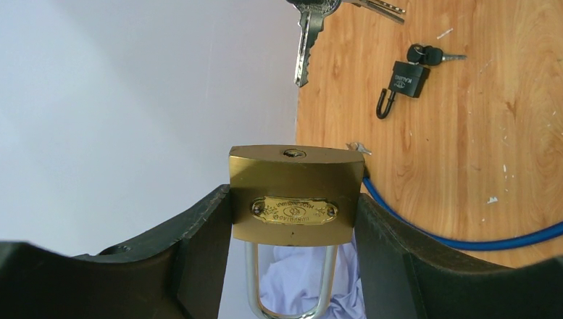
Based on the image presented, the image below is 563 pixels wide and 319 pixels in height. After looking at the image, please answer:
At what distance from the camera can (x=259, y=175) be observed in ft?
0.43

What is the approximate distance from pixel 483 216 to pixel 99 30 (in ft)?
2.34

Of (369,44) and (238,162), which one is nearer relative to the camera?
(238,162)

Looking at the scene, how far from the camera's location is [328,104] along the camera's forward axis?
69.5 cm

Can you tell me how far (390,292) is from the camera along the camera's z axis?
0.279 ft

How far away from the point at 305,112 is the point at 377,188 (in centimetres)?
30.5

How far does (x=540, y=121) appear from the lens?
1.118 ft

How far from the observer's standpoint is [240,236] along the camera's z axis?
14.1 cm

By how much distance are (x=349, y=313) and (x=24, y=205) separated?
583 millimetres

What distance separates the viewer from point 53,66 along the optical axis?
0.57 meters

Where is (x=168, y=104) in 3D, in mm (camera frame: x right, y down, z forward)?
(-233, -115, 658)

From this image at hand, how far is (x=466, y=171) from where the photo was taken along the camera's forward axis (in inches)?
16.18

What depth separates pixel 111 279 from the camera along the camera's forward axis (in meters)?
0.05

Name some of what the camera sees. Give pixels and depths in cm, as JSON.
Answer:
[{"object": "small black padlock", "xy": [406, 81], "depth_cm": 48.1}, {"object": "brass padlock", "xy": [295, 195], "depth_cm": 13.2}]

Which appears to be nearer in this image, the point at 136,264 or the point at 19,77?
the point at 136,264

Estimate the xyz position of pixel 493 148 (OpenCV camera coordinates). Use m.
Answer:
(0.270, -0.014, 0.383)

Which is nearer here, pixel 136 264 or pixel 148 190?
pixel 136 264

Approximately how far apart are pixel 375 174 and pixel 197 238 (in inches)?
19.85
